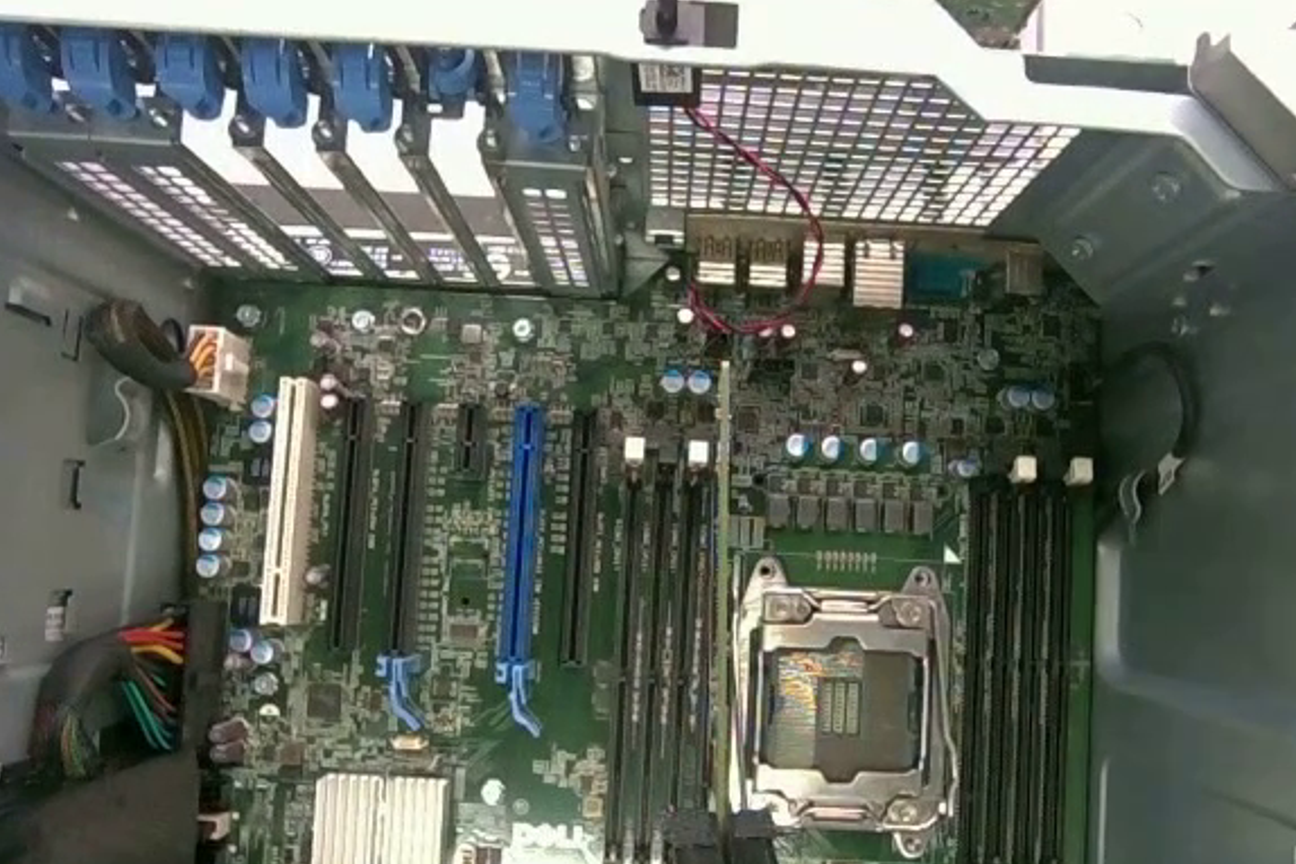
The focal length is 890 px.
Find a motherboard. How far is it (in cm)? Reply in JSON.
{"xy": [574, 574], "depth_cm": 31.3}
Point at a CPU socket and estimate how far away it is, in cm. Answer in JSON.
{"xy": [845, 743], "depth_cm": 31.2}
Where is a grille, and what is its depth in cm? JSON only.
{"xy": [881, 147], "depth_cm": 24.0}
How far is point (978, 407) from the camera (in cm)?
32.5
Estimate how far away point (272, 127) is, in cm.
21.6
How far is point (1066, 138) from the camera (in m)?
0.227
